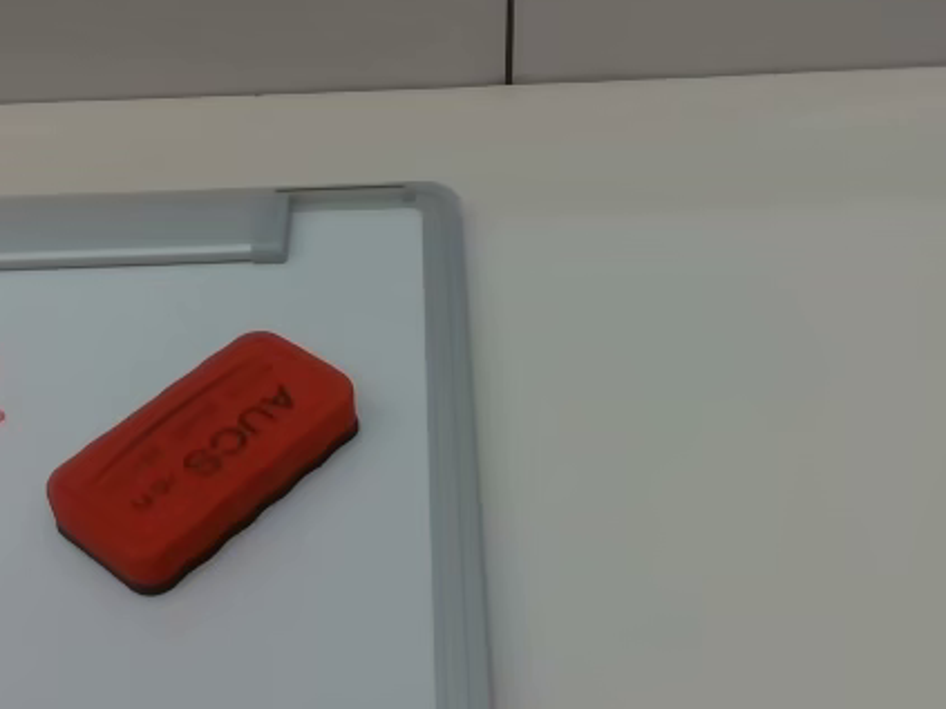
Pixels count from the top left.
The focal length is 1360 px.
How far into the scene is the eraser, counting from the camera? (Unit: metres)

0.444 m.

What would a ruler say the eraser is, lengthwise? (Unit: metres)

0.105 m.

